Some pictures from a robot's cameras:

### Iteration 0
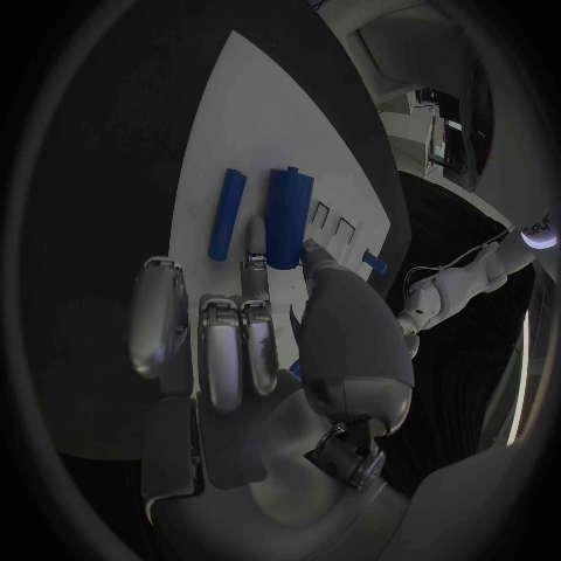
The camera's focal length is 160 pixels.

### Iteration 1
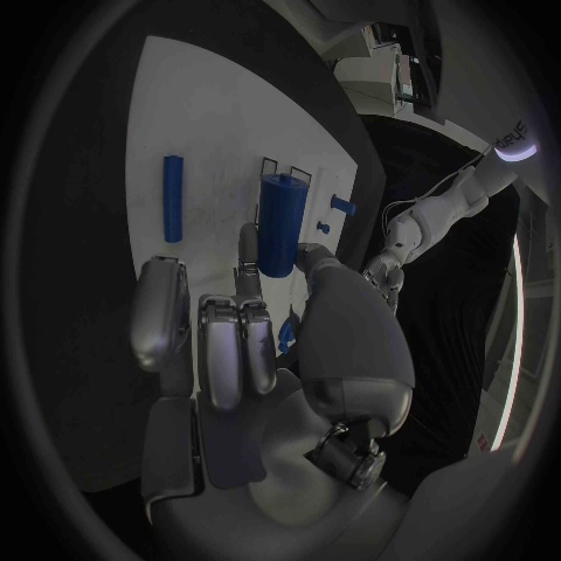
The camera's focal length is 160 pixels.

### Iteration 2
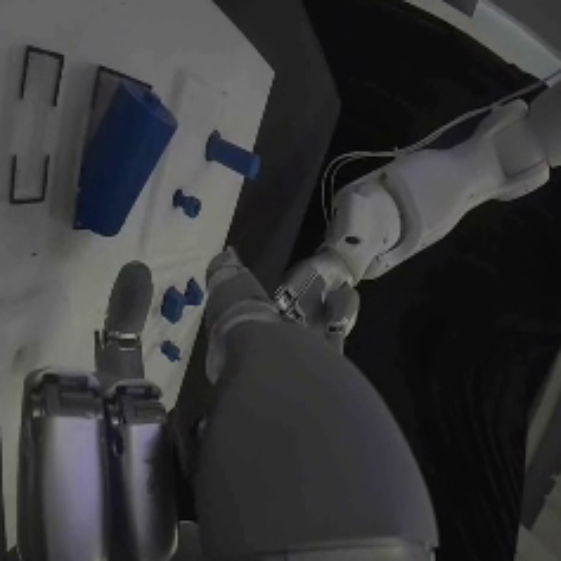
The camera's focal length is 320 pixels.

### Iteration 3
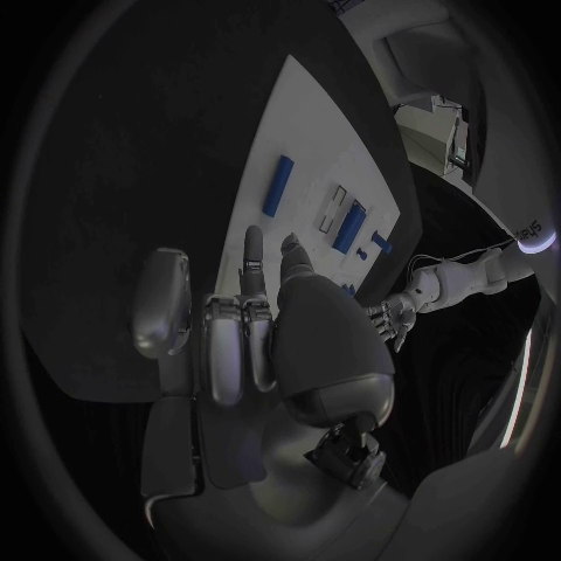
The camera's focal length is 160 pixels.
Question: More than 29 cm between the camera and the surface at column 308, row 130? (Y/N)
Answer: N

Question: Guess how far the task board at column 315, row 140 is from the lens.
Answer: 14.8 cm

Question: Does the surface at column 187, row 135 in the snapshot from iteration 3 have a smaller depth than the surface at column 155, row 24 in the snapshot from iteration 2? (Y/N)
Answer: Y

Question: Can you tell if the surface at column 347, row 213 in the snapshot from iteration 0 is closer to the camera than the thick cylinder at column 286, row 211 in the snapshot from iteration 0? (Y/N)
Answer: N

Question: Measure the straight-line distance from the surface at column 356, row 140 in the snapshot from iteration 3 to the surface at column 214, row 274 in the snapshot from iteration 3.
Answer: 24.2 cm

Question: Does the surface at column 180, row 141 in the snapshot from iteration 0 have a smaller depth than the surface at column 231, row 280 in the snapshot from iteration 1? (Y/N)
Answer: Y

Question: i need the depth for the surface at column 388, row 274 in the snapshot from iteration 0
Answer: 47.1 cm

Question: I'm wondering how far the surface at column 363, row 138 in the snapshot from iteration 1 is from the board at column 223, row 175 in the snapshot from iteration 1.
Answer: 35.5 cm

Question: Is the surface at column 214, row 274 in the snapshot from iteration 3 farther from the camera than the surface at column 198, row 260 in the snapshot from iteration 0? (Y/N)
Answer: Y

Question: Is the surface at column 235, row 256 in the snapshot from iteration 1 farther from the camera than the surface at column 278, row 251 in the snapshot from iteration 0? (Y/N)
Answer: Y

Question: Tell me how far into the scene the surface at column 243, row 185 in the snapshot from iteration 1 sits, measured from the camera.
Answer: 14.3 cm

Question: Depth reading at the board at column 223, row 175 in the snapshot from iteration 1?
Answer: 12.5 cm

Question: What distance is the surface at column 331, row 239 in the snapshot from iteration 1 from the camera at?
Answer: 32.2 cm

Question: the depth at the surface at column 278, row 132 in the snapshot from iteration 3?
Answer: 12.8 cm

